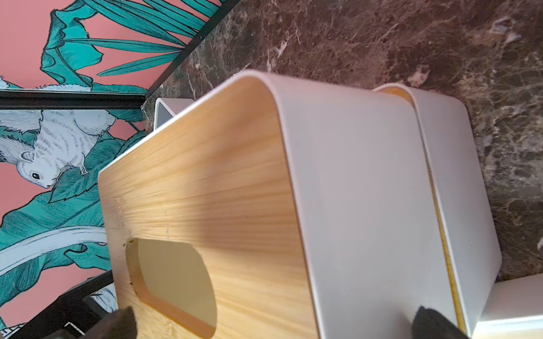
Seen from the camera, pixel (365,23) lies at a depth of 10 inches.
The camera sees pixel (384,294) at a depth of 4 inches.
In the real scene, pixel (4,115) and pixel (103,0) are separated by 16 inches, point to point.
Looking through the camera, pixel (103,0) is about 15 inches away.
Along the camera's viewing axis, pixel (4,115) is 23 inches out.
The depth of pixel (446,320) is 3 inches.
